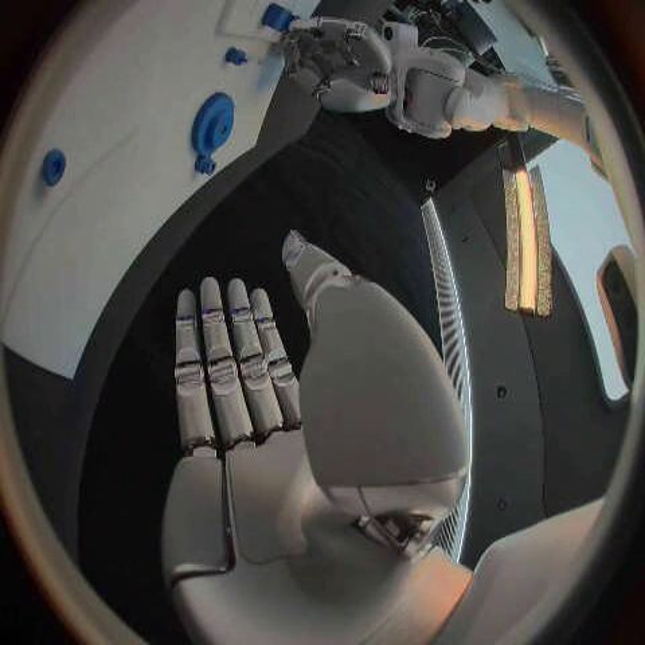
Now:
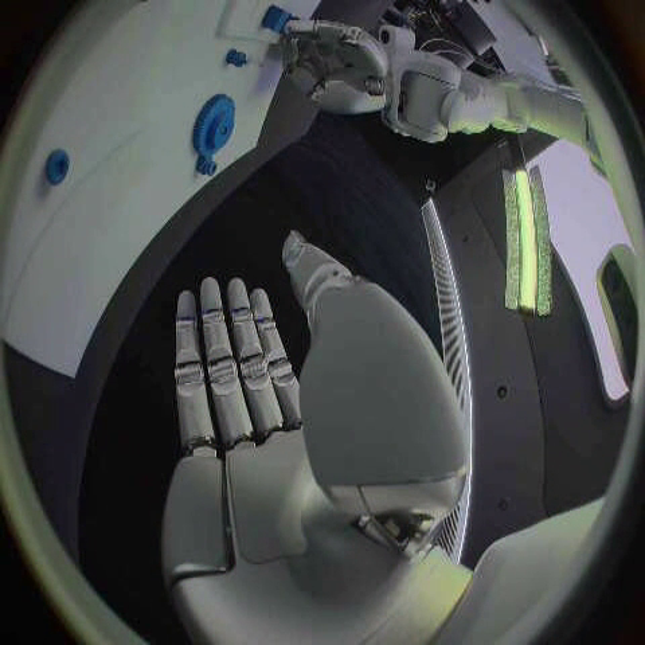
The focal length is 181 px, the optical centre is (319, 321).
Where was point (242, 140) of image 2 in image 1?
[241, 139]
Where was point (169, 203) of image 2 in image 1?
[168, 202]
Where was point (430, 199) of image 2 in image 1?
[430, 199]
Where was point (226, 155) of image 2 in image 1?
[225, 154]
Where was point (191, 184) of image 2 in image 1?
[190, 183]
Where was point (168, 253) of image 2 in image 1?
[167, 253]
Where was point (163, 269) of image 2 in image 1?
[161, 269]
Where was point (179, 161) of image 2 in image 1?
[178, 160]
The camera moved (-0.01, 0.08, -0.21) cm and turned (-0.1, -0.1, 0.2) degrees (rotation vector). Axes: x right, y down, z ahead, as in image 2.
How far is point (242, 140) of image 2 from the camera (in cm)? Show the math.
Same point in image 1: (241, 139)
Lens distortion: too large to triangulate
Estimated depth ~ 21.5 cm
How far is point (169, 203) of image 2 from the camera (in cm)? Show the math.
Same point in image 1: (168, 202)
Lens distortion: too large to triangulate
Estimated depth ~ 14.4 cm
